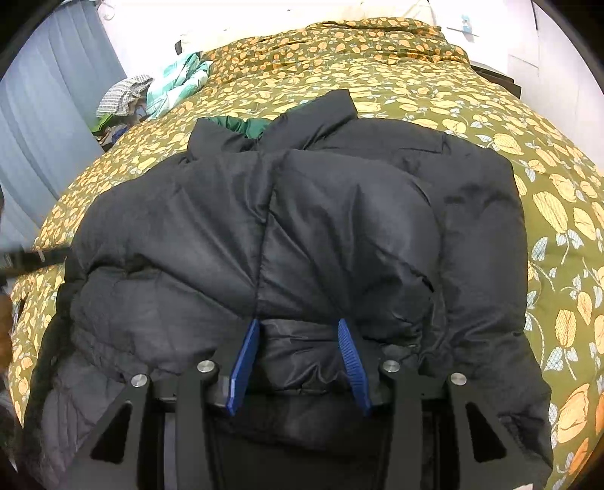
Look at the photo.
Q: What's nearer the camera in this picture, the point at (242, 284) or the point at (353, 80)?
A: point at (242, 284)
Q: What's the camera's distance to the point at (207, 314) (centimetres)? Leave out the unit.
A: 10.7
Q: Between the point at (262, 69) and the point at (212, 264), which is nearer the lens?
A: point at (212, 264)
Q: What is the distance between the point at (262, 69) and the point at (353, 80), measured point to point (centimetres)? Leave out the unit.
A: 59.1
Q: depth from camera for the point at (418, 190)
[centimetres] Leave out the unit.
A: 10.3
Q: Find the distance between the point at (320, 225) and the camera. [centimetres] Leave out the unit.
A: 10.6
